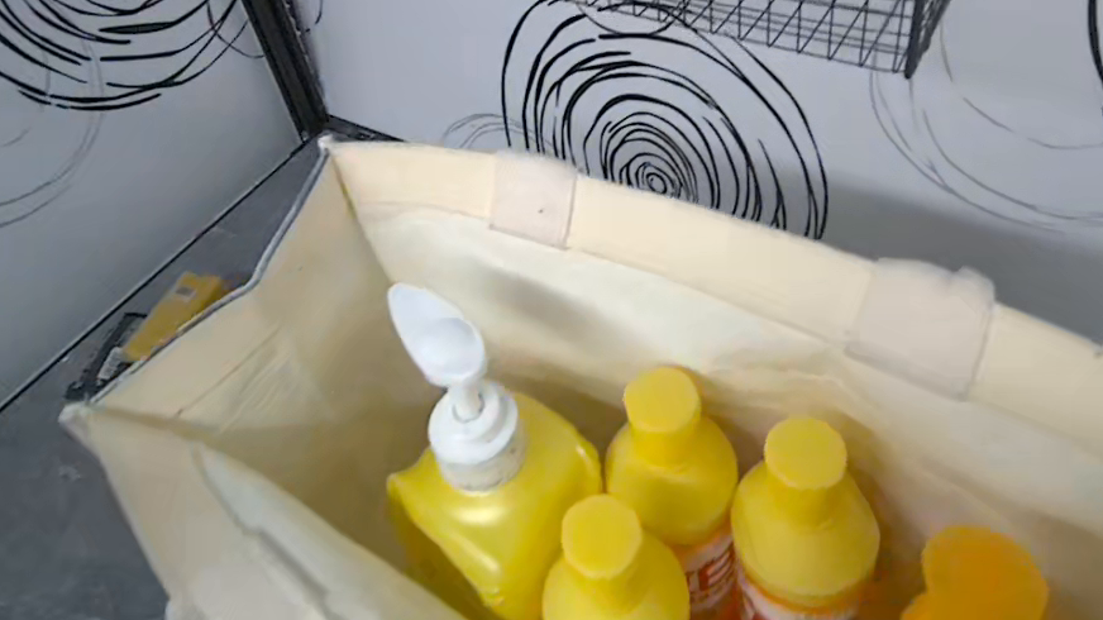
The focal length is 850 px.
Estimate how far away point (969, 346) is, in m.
0.263
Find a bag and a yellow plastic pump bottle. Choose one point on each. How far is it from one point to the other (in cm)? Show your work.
Bag: pixel (1011, 428), depth ≈ 26.0 cm
Yellow plastic pump bottle: pixel (505, 470), depth ≈ 31.8 cm
Difference in the image plane ≈ 16.2 cm
Depth difference = 31.8 − 26.0 = 5.8 cm
Total distance = √(difference in the image plane² + depth difference²) = √(16.2² + 5.8²) = 17.2 cm
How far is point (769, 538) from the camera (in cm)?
30.6
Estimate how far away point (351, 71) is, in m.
0.919
